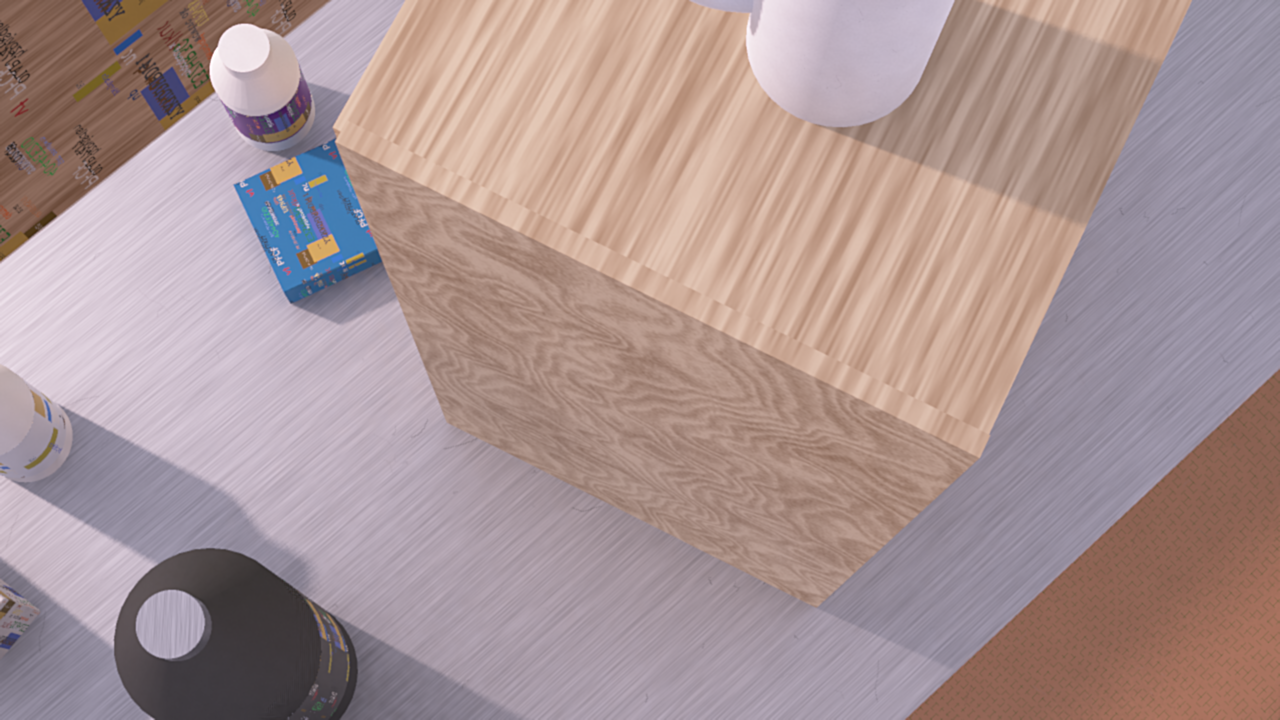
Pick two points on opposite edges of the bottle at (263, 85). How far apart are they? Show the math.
True size ≈ 5.0 cm
Opposite edges: (224, 105), (299, 68)
Size in pixels = √((299 − 224)² + (105 − 68)²) = 84 px
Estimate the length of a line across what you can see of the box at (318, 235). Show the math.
True size ≈ 8.2 cm
Opposite edges: (284, 161), (339, 281)
Size in pixels = √((339 − 284)² + (281 − 161)²) = 132 px
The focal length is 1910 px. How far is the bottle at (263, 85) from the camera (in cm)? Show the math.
Distance = focal length × true size ÷ size in pixels = 1910 × 5.0 ÷ 84 = 113.7 cm
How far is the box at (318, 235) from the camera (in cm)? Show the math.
Distance = focal length × true size ÷ size in pixels = 1910 × 8.2 ÷ 132 = 118.7 cm
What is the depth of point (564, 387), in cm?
89.6
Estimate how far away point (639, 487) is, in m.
1.058
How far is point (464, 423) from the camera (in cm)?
114.7
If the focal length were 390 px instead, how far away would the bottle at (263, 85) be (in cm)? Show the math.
Distance = focal length × true size ÷ size in pixels = 390 × 5.0 ÷ 84 = 23.2 cm
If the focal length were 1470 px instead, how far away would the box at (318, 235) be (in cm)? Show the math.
Distance = focal length × true size ÷ size in pixels = 1470 × 8.2 ÷ 132 = 91.3 cm
